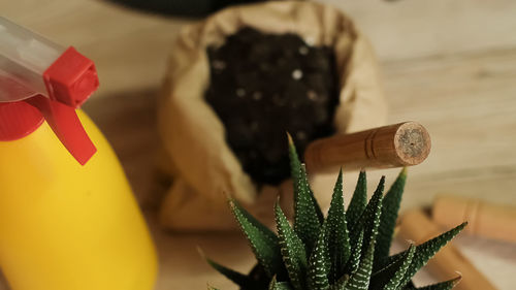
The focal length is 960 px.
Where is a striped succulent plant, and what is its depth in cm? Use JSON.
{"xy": [333, 243], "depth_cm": 45.5}
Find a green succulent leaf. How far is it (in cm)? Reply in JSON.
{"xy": [303, 202], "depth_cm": 45.0}
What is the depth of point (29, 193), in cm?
45.5
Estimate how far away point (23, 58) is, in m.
0.42
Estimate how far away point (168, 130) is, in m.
0.57
